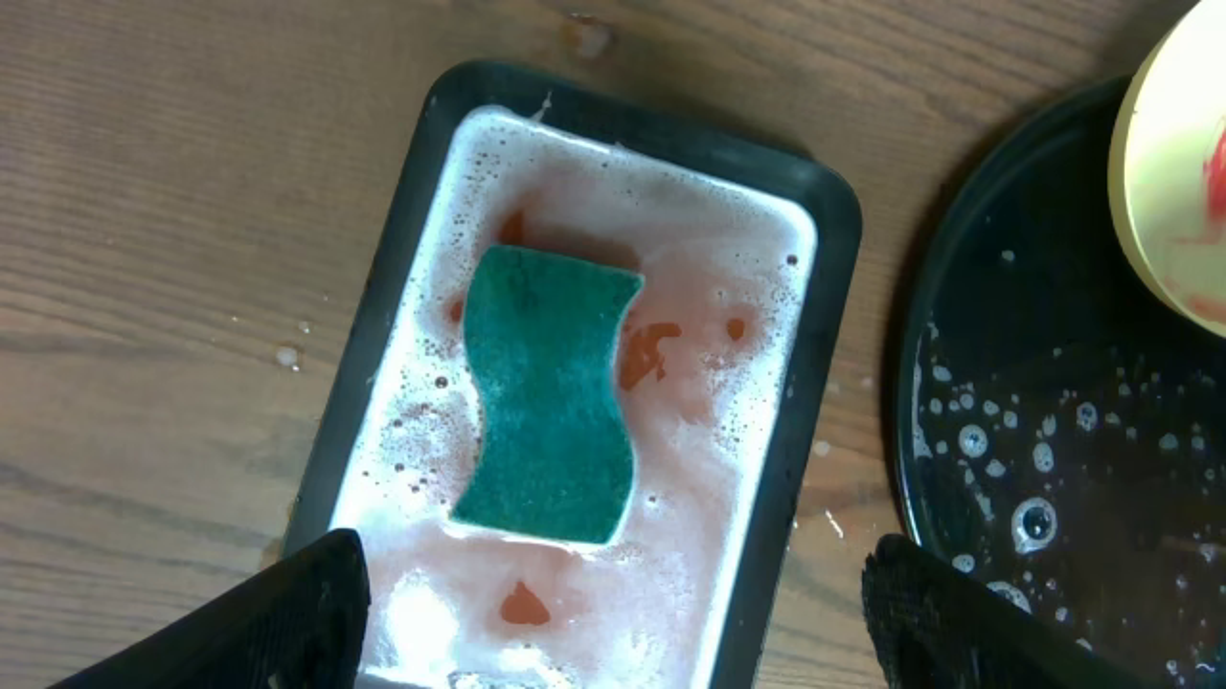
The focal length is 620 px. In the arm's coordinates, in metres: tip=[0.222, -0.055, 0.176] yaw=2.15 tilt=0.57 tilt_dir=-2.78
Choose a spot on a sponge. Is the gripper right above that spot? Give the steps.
Sponge: at (550, 399)
Going straight down, the gripper lands at: (558, 463)
Error right in the picture ~ -0.004 m
Error up in the picture ~ 0.027 m
Picture right, in the arm's axes = (cos(yaw), sin(yaw)) = (cos(2.15), sin(2.15)) = (-0.547, 0.837)
Picture up, in the arm's axes = (-sin(yaw), cos(yaw)) = (-0.837, -0.547)
Move = error right * picture right + error up * picture up = -0.004 * (-0.547, 0.837) + 0.027 * (-0.837, -0.547) = (-0.020, -0.018) m
New position = tip + move = (0.222, -0.055) + (-0.020, -0.018) = (0.202, -0.073) m
Length of the move = sqrt((-0.020)**2 + (-0.018)**2) = 0.027 m
Lined up (within 0.02 m)? 0.027 >= 0.02, so no
